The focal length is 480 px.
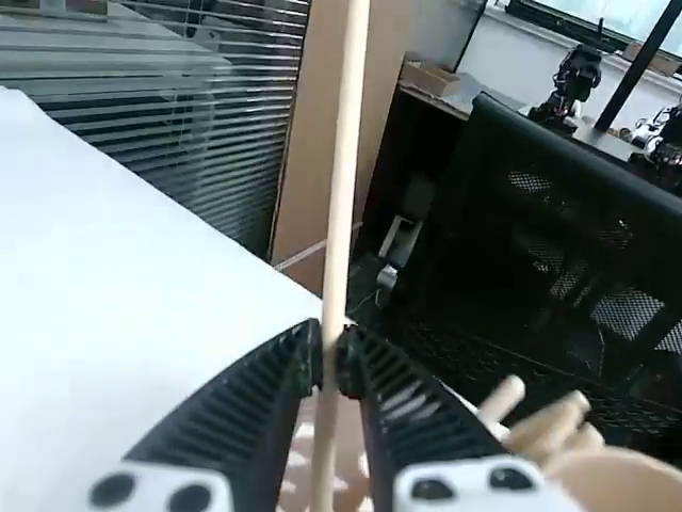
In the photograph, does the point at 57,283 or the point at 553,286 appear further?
the point at 553,286

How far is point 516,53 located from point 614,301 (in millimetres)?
1722

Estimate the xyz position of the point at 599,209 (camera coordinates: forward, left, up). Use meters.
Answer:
(0.427, -0.220, 0.041)

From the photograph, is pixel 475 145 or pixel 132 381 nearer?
pixel 132 381

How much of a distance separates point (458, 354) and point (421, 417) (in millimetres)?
540

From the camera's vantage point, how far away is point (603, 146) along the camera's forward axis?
1.078 metres

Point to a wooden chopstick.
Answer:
(343,204)

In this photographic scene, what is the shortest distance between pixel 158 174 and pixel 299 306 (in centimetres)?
59.9

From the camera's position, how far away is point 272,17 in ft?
3.084

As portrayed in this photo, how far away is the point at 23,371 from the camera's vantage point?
0.284 meters

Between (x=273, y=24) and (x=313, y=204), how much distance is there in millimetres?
430

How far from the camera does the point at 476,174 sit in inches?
19.14

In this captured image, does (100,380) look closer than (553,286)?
Yes

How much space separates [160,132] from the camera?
850mm

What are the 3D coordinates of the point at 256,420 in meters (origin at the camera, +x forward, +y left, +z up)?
(0.096, 0.019, -0.033)

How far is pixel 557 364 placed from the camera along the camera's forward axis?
1.871 feet

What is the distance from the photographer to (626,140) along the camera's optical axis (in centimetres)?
132.1

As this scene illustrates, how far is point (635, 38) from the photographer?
6.359 ft
